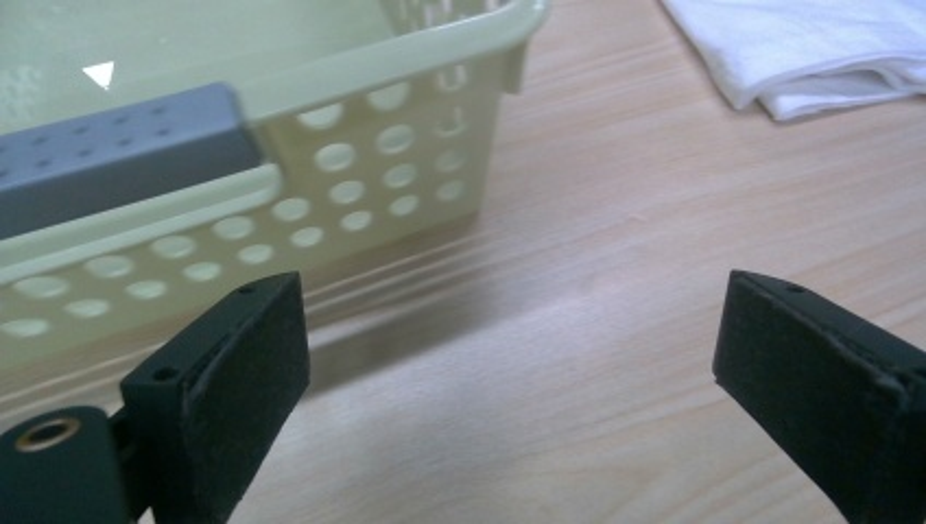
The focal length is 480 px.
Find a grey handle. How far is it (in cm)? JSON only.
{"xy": [86, 164], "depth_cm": 7.5}
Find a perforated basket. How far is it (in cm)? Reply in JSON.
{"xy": [191, 184], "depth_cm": 8.5}
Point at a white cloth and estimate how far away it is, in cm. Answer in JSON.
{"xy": [811, 55], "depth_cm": 18.7}
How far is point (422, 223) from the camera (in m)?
0.159
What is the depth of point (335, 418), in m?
0.139
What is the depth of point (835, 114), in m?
0.198
